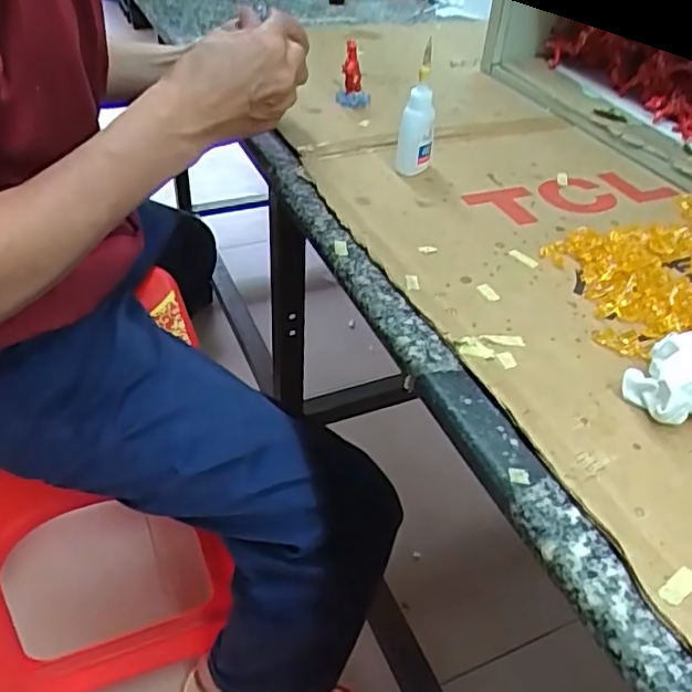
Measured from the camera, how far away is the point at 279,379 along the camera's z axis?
103.2cm

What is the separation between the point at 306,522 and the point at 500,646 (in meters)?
0.600

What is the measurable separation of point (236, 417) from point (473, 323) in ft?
0.855

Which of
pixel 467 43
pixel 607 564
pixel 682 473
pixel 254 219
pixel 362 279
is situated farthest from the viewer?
pixel 254 219

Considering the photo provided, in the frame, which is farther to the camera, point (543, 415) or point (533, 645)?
point (533, 645)

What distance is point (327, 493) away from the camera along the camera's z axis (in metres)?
0.554

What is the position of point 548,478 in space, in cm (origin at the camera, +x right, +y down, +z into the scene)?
(9.3, 6.0, 29.7)

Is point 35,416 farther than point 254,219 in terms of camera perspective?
No

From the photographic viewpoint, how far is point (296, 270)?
31.40 inches

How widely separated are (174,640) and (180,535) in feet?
0.794

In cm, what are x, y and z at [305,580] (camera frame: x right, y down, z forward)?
(-3.6, 21.0, 58.1)

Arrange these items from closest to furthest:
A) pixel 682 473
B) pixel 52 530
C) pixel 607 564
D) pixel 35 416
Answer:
pixel 607 564
pixel 682 473
pixel 35 416
pixel 52 530

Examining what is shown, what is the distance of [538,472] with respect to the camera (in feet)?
0.984

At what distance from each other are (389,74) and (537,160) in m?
0.218

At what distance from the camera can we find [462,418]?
0.326 m

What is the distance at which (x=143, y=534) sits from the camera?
1072mm

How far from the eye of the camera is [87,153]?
0.385 metres

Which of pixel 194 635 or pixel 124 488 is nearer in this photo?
pixel 124 488

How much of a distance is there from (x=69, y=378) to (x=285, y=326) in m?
0.475

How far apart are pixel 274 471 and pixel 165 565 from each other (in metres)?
0.585

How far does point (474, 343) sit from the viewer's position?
0.359 meters

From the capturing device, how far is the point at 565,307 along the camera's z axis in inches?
15.29

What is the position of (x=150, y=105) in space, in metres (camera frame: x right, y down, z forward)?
(-0.119, -0.147, 0.396)
